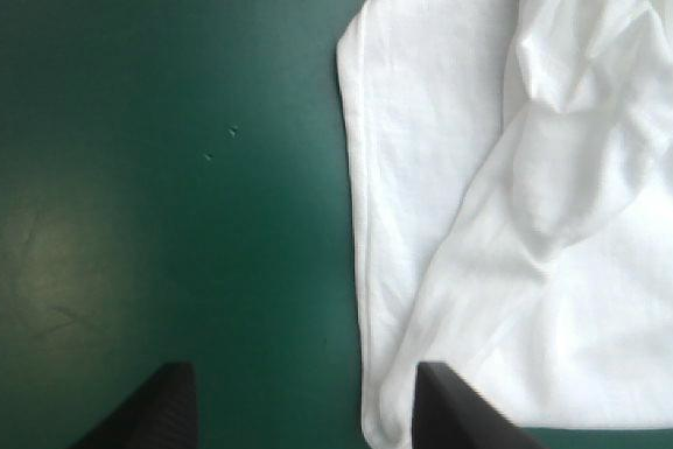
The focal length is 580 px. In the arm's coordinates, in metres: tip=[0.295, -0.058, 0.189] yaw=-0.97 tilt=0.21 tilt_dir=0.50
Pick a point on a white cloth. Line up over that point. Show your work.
White cloth: pixel (519, 241)
Spot straight below the gripper: (300, 289)
Gap right in the image ≈ 0.078 m
Gap up in the image ≈ 0.020 m
Image right, in the arm's axes = (cos(yaw), sin(yaw)) = (cos(-0.97), sin(-0.97)) = (0.565, -0.825)
Image up, in the arm's axes = (-sin(yaw), cos(yaw)) = (0.825, 0.565)
Move = gap right × image right + gap up × image up = 0.078 × (0.565, -0.825) + 0.020 × (0.825, 0.565) = (0.061, -0.053) m
Goal = tip + move = (0.295, -0.058) + (0.061, -0.053) = (0.356, -0.111) m
Length of the move = √(0.061² + (-0.053)²) = 0.081 m
Lined up to begin with (within 0.02 m)? 0.081 ≥ 0.02, so no
